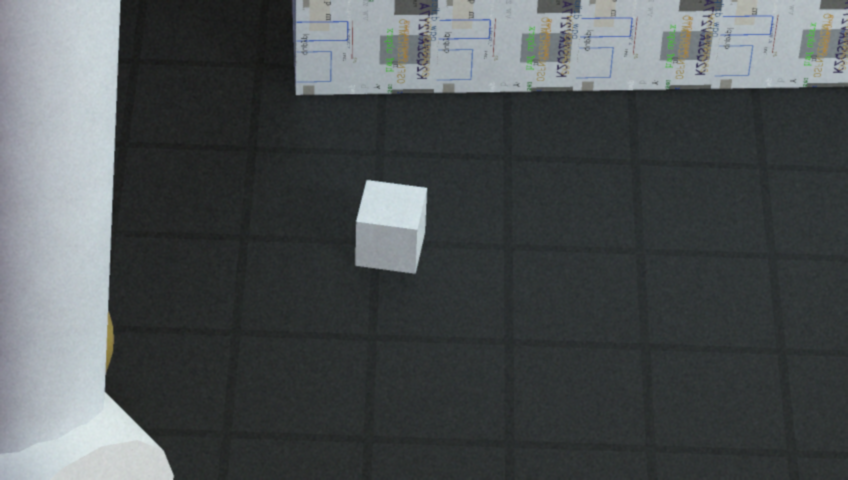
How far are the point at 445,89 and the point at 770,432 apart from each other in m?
0.222

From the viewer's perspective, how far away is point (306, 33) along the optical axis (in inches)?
46.13

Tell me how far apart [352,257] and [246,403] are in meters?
0.088

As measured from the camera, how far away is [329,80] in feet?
3.905

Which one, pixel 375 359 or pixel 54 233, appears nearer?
pixel 54 233

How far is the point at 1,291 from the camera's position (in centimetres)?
82.1

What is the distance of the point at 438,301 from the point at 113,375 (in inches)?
5.11

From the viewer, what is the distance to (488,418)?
1.068m

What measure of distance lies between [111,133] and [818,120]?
0.464m

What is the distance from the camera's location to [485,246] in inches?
44.65

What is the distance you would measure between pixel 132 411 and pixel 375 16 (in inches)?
8.10

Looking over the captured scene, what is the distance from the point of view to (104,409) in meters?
0.879

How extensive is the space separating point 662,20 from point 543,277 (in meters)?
0.129

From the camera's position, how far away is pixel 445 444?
105.8 cm

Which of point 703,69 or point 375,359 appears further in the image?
point 703,69

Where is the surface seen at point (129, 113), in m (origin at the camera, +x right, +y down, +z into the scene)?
(-0.122, -0.052, 1.184)

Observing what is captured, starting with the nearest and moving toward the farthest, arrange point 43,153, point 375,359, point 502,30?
point 43,153 < point 375,359 < point 502,30

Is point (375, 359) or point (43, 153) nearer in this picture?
point (43, 153)

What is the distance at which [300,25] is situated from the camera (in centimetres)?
116.9

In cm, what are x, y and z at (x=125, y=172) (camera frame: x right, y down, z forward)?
(-12.1, -2.7, 115.8)

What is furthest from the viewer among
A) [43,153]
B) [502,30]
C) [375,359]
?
[502,30]

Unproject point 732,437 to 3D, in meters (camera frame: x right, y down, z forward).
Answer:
(0.115, 0.073, 1.065)

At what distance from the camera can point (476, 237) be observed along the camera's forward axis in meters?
1.138
